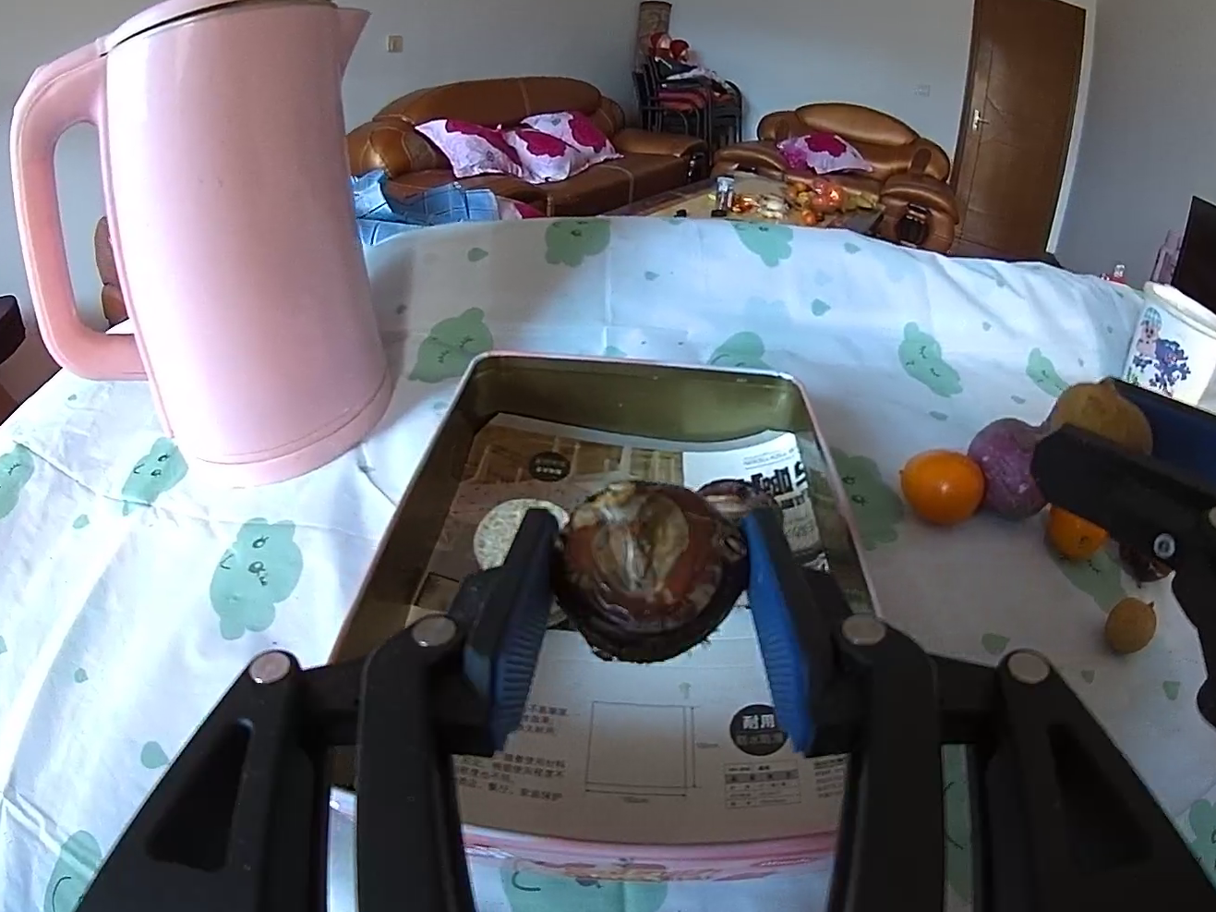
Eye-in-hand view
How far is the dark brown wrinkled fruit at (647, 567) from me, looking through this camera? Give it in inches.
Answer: 4.0 inches.
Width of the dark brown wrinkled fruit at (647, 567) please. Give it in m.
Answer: 0.036 metres.
